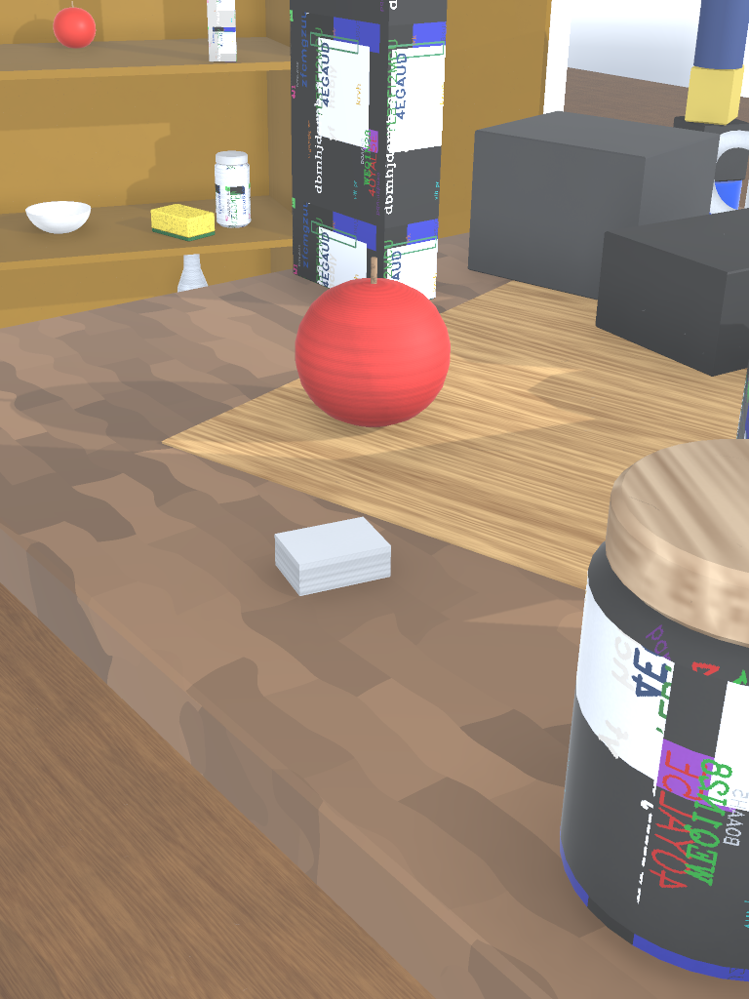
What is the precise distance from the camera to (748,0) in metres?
0.765

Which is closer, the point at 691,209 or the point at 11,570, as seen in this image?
the point at 11,570

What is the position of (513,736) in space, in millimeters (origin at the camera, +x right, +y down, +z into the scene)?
(37, 63, 337)

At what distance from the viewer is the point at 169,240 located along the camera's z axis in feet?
7.091

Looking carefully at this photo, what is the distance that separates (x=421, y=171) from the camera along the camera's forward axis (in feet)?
2.090

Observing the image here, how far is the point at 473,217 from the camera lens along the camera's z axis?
706mm

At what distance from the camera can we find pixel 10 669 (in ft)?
5.064

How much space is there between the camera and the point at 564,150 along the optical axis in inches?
25.83

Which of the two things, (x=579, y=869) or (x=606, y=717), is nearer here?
(x=606, y=717)

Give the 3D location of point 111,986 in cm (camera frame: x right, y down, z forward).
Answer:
(-23.1, 42.9, 111.3)

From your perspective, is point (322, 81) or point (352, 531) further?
point (322, 81)

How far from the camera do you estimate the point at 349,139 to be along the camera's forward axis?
0.638 meters

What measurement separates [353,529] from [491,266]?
1.095 ft

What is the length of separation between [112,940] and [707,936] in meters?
1.008

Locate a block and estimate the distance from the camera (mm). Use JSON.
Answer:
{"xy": [714, 95], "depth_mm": 789}

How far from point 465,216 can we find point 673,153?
4.583 feet

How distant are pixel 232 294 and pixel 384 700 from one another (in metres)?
0.374

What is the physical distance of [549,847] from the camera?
29.9 centimetres
